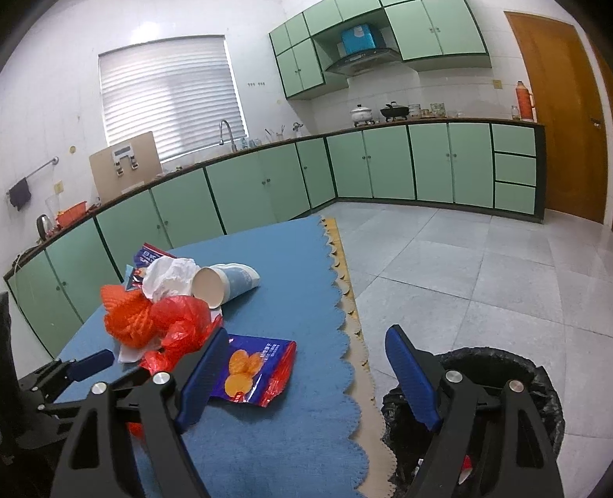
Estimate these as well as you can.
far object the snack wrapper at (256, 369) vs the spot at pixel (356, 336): the spot at pixel (356, 336)
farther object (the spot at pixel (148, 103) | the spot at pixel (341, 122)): the spot at pixel (341, 122)
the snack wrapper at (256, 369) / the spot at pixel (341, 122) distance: 3.10 metres
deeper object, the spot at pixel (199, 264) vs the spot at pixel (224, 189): the spot at pixel (224, 189)
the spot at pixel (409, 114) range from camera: 1.86 metres
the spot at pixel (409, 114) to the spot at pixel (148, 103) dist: 2.40 metres
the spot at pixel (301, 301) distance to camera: 0.27 metres
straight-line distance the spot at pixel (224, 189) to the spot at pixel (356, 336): 1.74 metres
